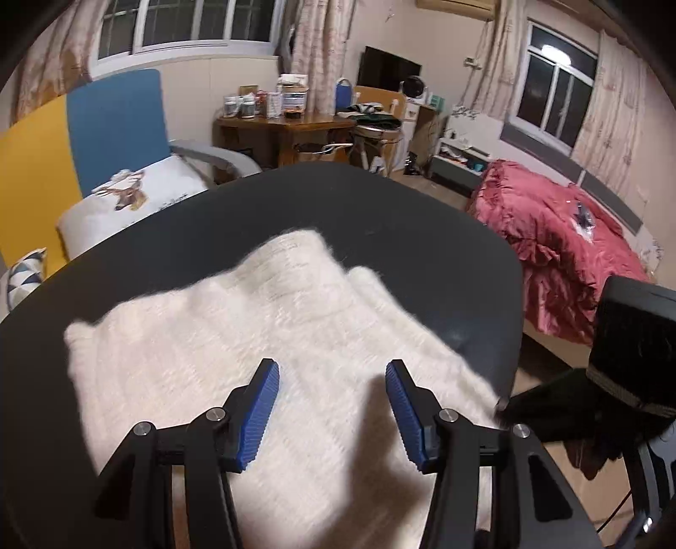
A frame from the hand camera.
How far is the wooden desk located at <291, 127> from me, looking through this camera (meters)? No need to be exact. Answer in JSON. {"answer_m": 0.88}
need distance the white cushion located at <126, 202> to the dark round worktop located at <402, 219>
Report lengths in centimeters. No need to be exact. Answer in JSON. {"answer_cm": 71}
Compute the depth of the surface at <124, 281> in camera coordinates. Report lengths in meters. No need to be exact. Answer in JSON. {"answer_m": 0.25}
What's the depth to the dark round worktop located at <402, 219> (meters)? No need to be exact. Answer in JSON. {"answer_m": 0.42}
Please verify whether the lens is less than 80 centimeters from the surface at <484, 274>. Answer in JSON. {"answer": true}
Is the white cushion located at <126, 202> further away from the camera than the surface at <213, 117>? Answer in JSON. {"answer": false}
